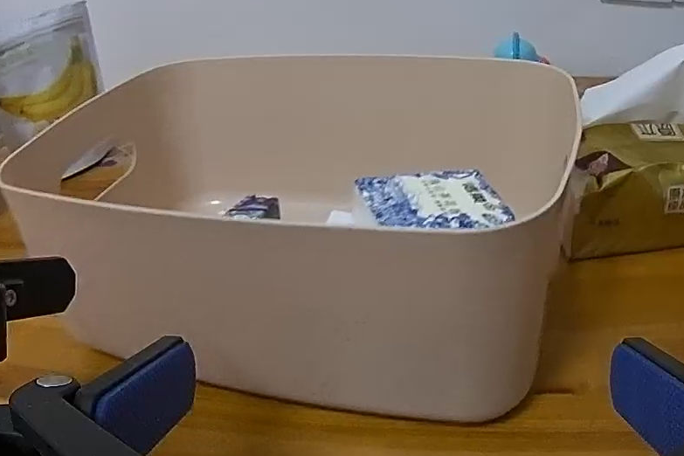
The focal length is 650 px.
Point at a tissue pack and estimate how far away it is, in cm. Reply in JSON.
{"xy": [658, 183], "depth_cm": 38.1}
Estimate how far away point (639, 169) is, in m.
0.381
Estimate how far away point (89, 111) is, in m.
0.385
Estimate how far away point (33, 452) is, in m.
0.075
